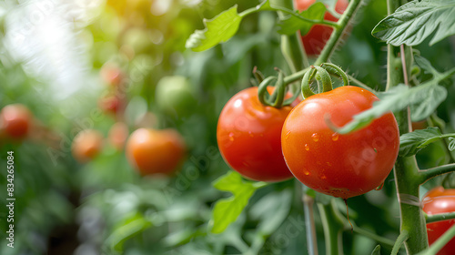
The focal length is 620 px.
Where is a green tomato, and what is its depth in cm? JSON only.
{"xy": [175, 96], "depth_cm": 81.3}
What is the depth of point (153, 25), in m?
0.943
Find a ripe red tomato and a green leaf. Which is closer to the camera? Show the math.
Ripe red tomato: at (337, 149), depth: about 36.5 cm
Green leaf: at (232, 202), depth: about 51.4 cm
Compare the depths: 36.5 < 51.4
Closer: ripe red tomato
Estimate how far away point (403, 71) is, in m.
0.399
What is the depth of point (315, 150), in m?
0.369
